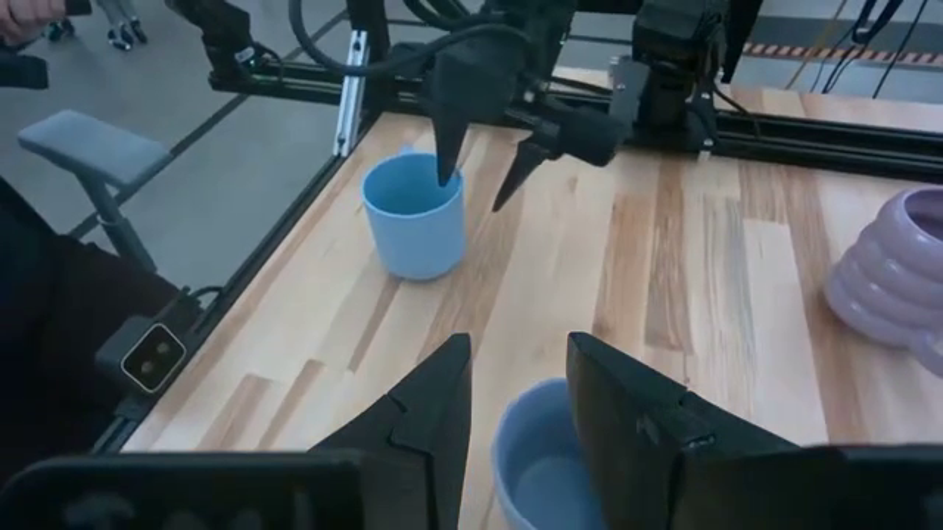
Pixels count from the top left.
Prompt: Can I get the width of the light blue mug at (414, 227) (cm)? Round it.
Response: 8cm.

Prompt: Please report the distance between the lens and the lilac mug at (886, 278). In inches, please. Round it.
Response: 14in.

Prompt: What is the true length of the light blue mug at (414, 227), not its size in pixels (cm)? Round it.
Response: 12cm.

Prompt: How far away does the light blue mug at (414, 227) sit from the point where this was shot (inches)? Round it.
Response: 15in.

